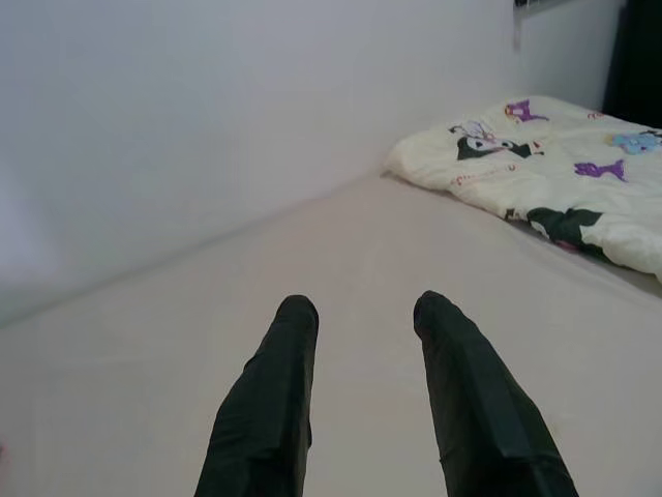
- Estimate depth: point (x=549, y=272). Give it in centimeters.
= 72.9
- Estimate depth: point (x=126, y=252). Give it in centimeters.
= 90.2
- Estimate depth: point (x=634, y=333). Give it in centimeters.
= 60.3
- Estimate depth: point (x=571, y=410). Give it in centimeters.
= 52.4
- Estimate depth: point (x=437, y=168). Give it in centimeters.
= 100.9
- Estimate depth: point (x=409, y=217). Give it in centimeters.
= 93.3
